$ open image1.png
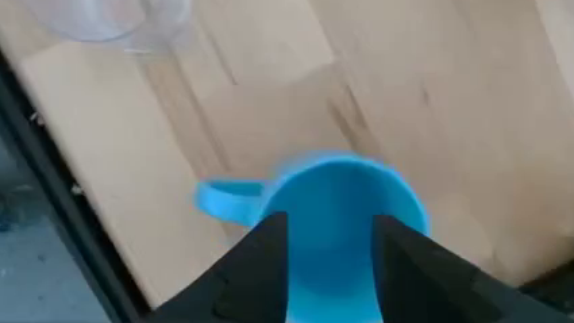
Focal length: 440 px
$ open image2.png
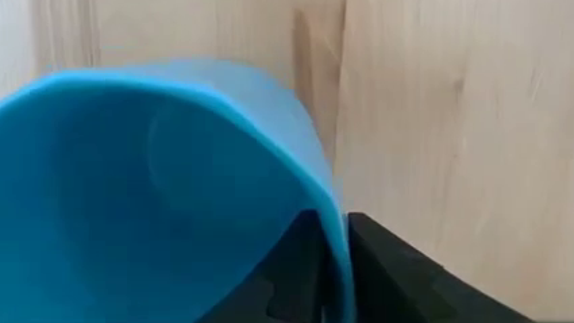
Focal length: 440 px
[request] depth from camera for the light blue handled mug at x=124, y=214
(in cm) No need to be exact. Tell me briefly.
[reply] Its depth is about 14 cm.
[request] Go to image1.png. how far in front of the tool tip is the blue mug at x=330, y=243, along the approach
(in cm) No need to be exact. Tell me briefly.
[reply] 9 cm ahead.
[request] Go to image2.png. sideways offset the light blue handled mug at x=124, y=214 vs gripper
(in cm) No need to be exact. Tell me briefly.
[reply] 7 cm to the left, more or less.
